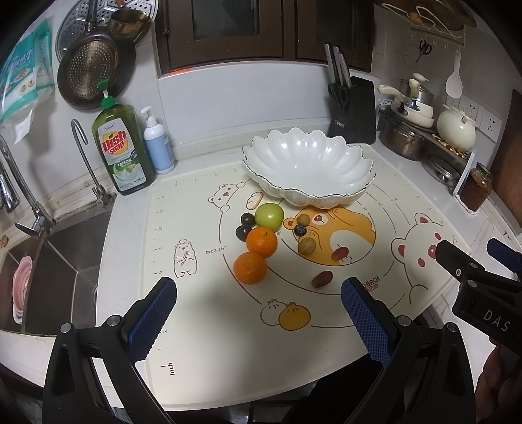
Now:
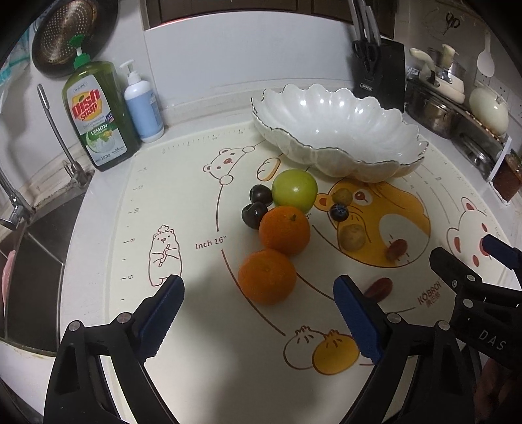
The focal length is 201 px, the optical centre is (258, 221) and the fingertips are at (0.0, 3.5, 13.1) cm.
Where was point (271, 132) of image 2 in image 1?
[255, 176]
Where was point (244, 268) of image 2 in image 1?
[235, 263]
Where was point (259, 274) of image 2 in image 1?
[244, 265]
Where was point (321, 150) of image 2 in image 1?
[286, 190]
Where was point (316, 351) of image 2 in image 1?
[281, 314]
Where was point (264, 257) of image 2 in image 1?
[248, 256]
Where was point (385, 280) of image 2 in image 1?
[327, 273]
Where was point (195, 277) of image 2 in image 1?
[206, 270]
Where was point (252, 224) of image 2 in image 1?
[242, 238]
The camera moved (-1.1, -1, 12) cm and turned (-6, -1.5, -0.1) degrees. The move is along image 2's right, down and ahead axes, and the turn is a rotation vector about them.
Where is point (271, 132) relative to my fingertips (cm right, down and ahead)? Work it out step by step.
In image 1: (255, 176)
Lens distortion: too large to triangulate
Estimated depth ≈ 22.6 cm
Right of the camera ≈ 1.6 cm
Down from the camera ≈ -10.8 cm
Offset = (right, down, depth) - fingertips = (1.6, -10.8, 22.6) - (0.0, 3.5, 13.1) = (1.6, -14.3, 9.5) cm
If I closed now, would that point be between the fingertips? no
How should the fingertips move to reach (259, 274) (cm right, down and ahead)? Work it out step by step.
In image 1: (244, 265)
Lens distortion: small
Corrected for the turn = (244, 265) rotated by (6, 1.5, 0.1) degrees = (249, 243)
Parallax in y = 243 - 274 = -31 px
Pixels from centre = 243 - 221 = 22 px
Depth = (focal length × move down - pixels from centre × move ahead) / parallax = (201 × (-1) - 22 × 12) / (-31) = (-201 - 264) / (-31) = -465 / (-31) = 15.0 cm
Right of the camera = (x - centre x) × depth / focal length = (259 - 258) × 15.0 / 201 = 0.1 cm
Down from the camera = (y - centre y) × depth / focal length = (274 - 221) × 15.0 / 201 = 4.0 cm
Offset = (right, down, depth) - fingertips = (0.1, 4.0, 15.0) - (0.0, 3.5, 13.1) = (0.1, 0.5, 1.9) cm
If I closed now, would that point be between the fingertips? no
